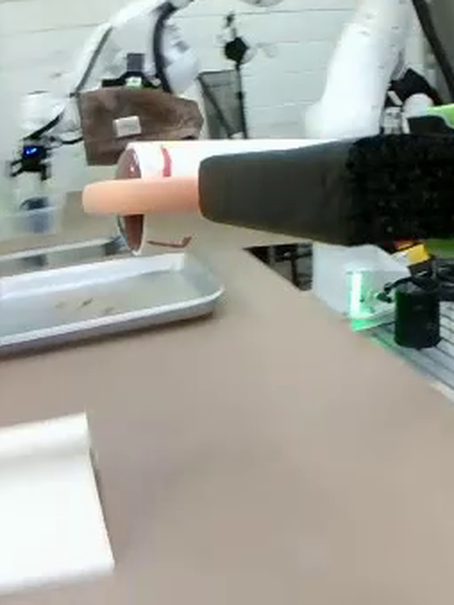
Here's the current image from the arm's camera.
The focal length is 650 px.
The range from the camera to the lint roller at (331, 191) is 0.1 m.
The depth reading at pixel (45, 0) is 3.5 m.
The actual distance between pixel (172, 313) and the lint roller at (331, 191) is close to 0.7 m.
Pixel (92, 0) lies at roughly 3.5 m from the camera.
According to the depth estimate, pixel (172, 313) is 0.8 m from the camera.
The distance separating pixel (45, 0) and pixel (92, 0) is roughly 0.3 m.
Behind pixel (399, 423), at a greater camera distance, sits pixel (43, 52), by 3.0 m.
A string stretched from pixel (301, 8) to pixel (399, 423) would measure 3.6 m.
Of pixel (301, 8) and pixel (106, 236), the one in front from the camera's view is pixel (106, 236).
